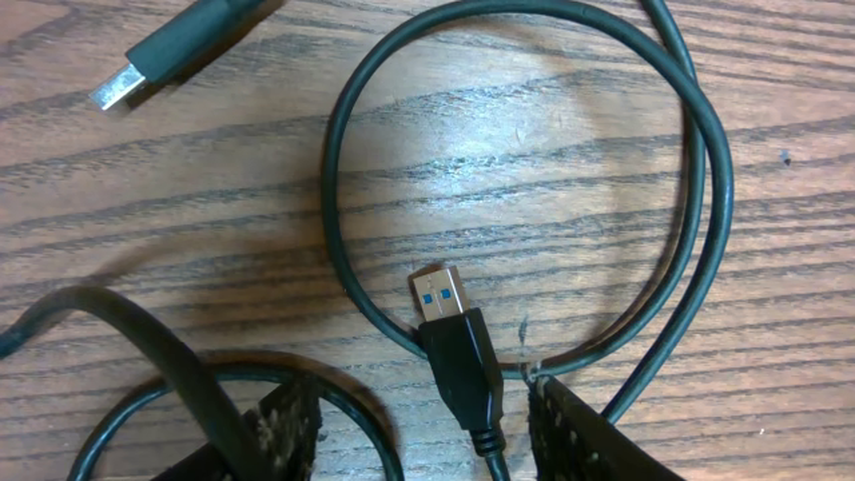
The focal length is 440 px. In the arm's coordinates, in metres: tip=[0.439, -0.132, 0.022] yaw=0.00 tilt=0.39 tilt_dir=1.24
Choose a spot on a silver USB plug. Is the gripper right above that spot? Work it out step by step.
Silver USB plug: pixel (441, 293)
Where the gripper would land: (413, 355)
Offset right in the image ≈ 0.007 m
Offset up in the image ≈ 0.018 m
Image right, in the arm's axes = (cos(yaw), sin(yaw)) = (cos(0.00), sin(0.00)) = (1.000, 0.000)
Image up, in the arm's axes = (-sin(yaw), cos(yaw)) = (0.000, 1.000)
Move = offset right * image right + offset up * image up = 0.007 * (1.000, 0.000) + 0.018 * (0.000, 1.000) = (0.007, 0.018) m
Goal = tip + move = (0.439, -0.132) + (0.007, 0.018) = (0.446, -0.114) m
Length of the move = sqrt(0.007^2 + 0.018^2) = 0.019 m
Lined up (within 0.02 m)? 0.019 < 0.02, so yes
